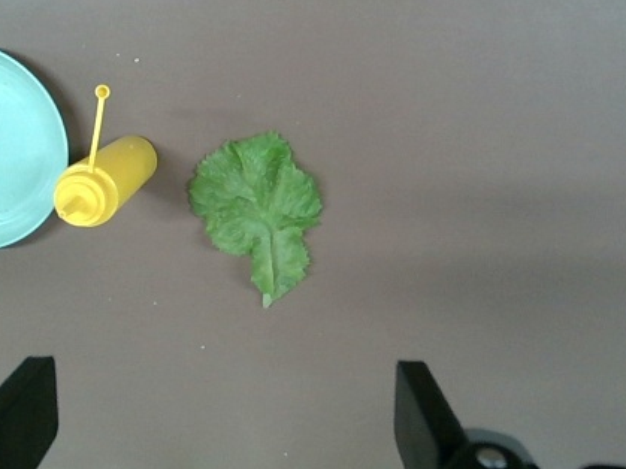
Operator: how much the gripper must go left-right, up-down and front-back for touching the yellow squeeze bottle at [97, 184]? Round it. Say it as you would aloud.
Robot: Left by four inches, then up by one inch, then forward by ten inches.
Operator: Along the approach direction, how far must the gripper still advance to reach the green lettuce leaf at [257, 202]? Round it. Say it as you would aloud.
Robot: Fifteen inches.
